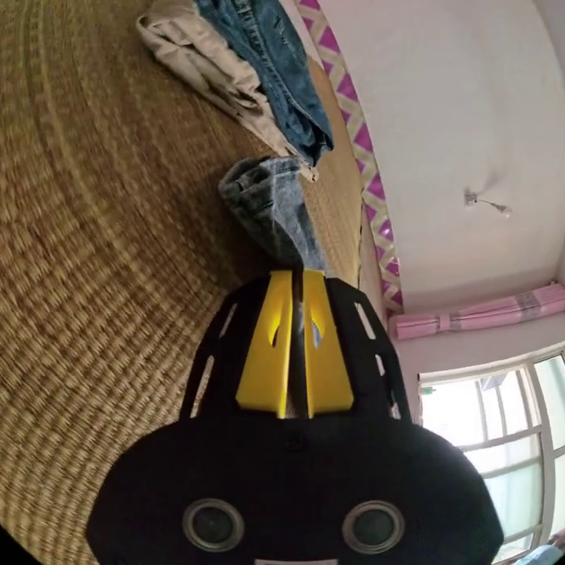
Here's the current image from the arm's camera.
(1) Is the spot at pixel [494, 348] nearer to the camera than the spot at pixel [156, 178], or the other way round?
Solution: The spot at pixel [156, 178]
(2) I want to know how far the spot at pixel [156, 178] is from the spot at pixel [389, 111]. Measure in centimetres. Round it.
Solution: Around 228cm
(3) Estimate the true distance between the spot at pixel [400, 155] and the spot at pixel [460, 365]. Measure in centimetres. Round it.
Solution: Around 254cm
